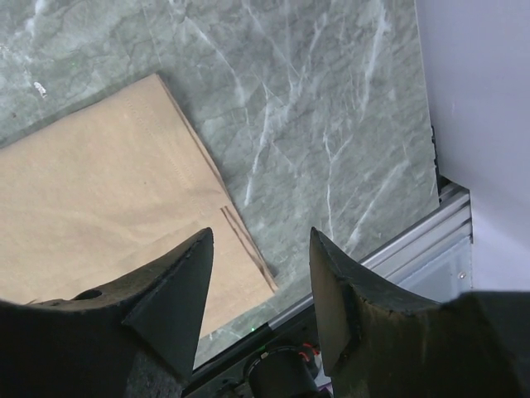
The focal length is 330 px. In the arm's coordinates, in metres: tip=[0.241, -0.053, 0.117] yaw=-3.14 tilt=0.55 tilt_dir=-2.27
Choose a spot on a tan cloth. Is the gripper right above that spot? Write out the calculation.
Tan cloth: at (113, 184)
Going straight down, the gripper lands at: (211, 160)
Offset right in the image ≈ -0.069 m
Offset up in the image ≈ -0.008 m
Image right, in the arm's axes = (cos(yaw), sin(yaw)) = (cos(-3.14), sin(-3.14)) = (-1.000, -0.002)
Image up, in the arm's axes = (-sin(yaw), cos(yaw)) = (0.002, -1.000)
Move = offset right × image right + offset up × image up = -0.069 × (-1.000, -0.002) + (-0.008) × (0.002, -1.000) = (0.069, 0.008) m
Target = tip + move = (0.241, -0.053) + (0.069, 0.008) = (0.310, -0.045) m
Length of the move = √(0.069² + 0.008²) = 0.069 m
Lined up (within 0.02 m)? 0.069 ≥ 0.02, so no
